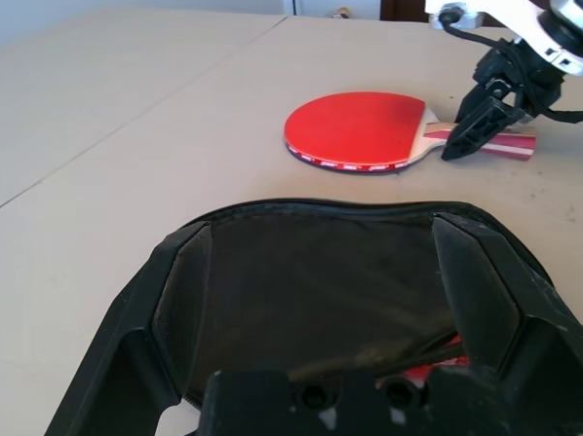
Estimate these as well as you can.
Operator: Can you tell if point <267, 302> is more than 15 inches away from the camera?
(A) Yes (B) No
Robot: B
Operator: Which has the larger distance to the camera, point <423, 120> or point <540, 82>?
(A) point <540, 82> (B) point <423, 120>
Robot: B
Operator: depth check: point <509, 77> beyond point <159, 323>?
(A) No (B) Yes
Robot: B
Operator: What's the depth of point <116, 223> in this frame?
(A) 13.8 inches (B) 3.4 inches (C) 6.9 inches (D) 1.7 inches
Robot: A
